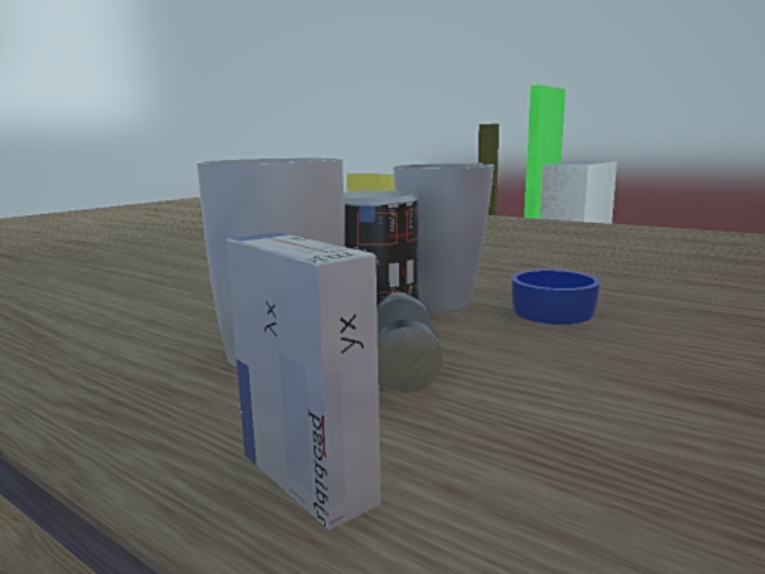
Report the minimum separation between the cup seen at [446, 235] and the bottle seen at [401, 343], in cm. 6.9 cm
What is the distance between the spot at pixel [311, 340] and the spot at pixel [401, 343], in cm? 13.8 cm
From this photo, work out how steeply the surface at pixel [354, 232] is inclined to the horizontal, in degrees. 90 degrees
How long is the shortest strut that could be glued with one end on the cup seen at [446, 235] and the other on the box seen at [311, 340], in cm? 23.4 cm
